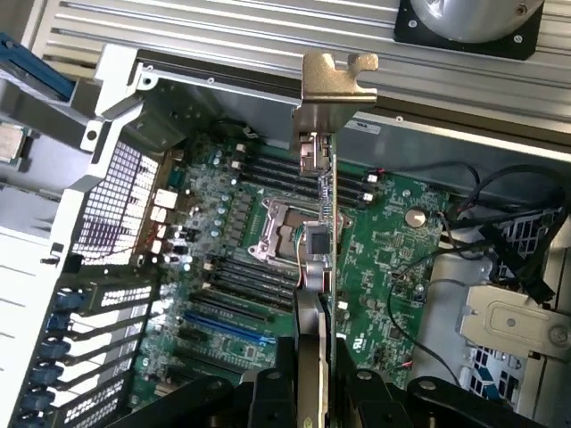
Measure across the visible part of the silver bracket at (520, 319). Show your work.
Actual size ≈ 4.7 cm
Edge pixels: (510, 353), (527, 296)
Size in pixels = √((527 − 510)² + (353 − 296)²) = 59 px
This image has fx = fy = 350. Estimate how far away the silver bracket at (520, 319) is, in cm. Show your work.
Depth = focal length × actual size / size in pixels = 350 × 4.7 / 59 = 27.9 cm
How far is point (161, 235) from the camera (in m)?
0.390
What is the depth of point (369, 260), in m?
0.373
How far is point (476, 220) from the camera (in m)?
0.372
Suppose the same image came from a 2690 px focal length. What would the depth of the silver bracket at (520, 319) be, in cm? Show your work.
Depth = focal length × actual size / size in pixels = 2690 × 4.7 / 59 = 214.3 cm
